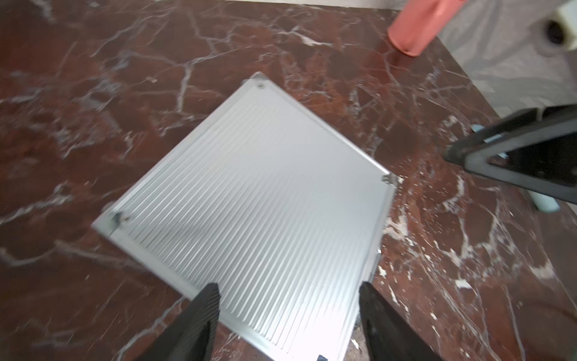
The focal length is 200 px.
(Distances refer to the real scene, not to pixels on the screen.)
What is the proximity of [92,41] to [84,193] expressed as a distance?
7.78 inches

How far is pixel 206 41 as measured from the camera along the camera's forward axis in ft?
1.037

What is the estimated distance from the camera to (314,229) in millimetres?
238

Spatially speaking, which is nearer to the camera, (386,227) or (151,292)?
(151,292)

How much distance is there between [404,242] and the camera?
0.284 m

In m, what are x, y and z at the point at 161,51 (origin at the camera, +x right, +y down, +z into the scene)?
(-0.178, -0.170, 0.286)

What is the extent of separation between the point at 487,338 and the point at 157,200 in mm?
441

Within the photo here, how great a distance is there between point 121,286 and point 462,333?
394 mm

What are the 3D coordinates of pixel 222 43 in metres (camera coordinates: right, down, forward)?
(-0.104, -0.204, 0.325)

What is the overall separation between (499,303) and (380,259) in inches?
7.95

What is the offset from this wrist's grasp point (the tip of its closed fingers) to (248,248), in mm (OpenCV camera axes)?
(-41, 17, 116)

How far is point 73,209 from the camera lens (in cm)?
19.2

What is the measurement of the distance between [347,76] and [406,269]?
32.1 cm

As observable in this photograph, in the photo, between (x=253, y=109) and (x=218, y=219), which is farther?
(x=253, y=109)

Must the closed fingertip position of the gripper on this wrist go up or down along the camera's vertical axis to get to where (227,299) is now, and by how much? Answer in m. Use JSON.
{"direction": "down", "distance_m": 0.059}

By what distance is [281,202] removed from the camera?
234mm

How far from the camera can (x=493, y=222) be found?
35.4 centimetres

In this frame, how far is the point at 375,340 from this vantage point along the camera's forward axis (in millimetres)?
80

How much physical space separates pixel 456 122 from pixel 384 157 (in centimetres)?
24.3

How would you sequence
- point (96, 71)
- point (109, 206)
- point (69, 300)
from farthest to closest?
1. point (96, 71)
2. point (109, 206)
3. point (69, 300)

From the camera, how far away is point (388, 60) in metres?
0.448

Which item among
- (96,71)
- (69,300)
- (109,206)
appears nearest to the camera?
(69,300)

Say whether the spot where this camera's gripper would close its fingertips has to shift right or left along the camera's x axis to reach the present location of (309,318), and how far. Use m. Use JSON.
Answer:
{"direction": "right", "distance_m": 0.023}

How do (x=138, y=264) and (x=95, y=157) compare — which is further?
(x=95, y=157)

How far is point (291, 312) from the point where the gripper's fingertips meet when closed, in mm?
132

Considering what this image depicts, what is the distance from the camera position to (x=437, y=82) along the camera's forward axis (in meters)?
0.475

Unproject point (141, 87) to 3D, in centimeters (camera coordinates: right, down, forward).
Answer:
(-18.5, -10.9, 25.7)
